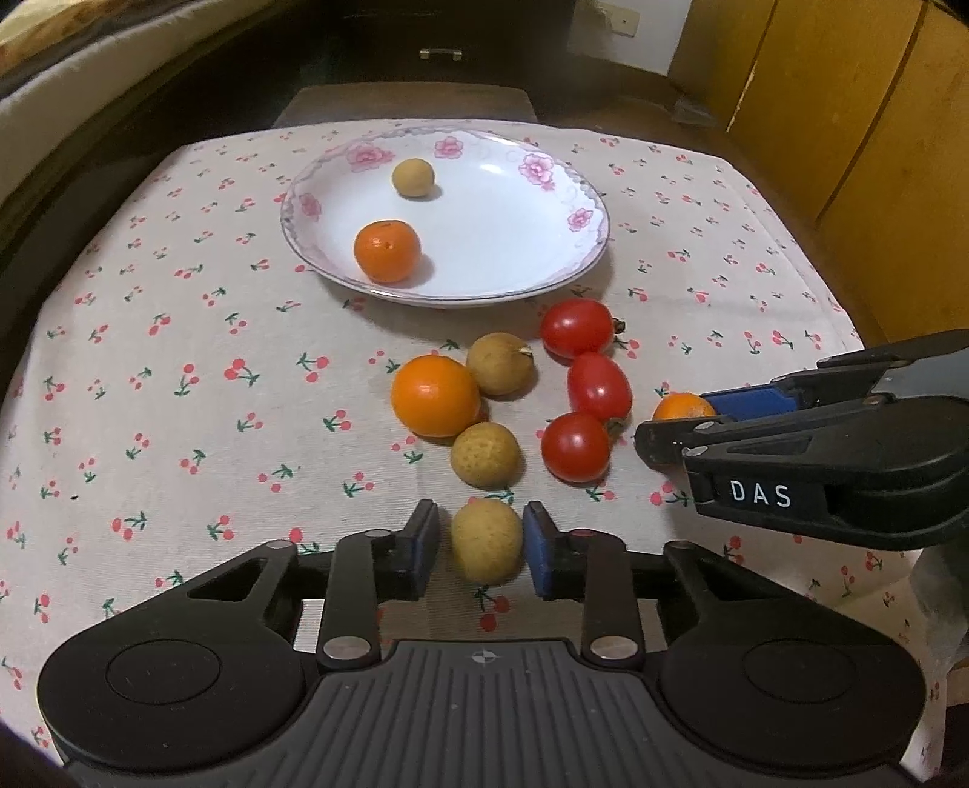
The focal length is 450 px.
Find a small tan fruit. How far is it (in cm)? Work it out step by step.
Pixel: (499, 362)
Edge pixels: (484, 335), (518, 390)
Size in pixels = √((518 − 484)² + (390 − 335)²) = 65 px
Actual size ≈ 2.8 cm
Distance from the camera = focal length × actual size / size in pixels = 450 × 2.8 / 65 = 19.4 cm
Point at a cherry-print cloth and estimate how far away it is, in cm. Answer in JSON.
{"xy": [197, 406], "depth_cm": 18.3}
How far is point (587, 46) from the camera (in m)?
1.042
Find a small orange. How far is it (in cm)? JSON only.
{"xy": [385, 247], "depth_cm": 20.4}
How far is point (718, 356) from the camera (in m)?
0.239
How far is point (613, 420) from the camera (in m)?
0.189
